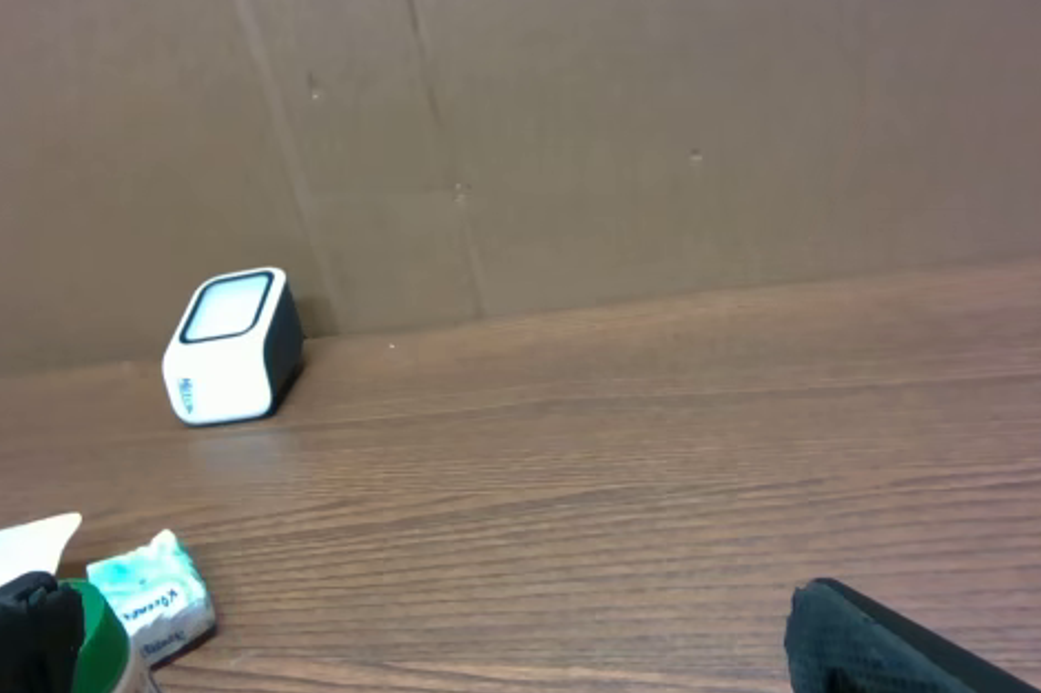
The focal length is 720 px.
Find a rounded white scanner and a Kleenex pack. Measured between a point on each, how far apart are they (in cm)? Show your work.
Rounded white scanner: at (235, 348), depth ≈ 56.4 cm
Kleenex pack: at (147, 581), depth ≈ 37.6 cm
Offset across the image ≈ 12.3 cm
Depth offset = 56.4 - 37.6 = 18.8 cm
Total distance = √(offset across the image² + depth offset²) = √(12.3² + 18.8²) = 22.5 cm
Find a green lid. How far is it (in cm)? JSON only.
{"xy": [102, 660], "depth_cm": 26.2}
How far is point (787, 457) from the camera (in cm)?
39.2
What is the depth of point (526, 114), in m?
0.572
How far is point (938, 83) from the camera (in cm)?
49.5
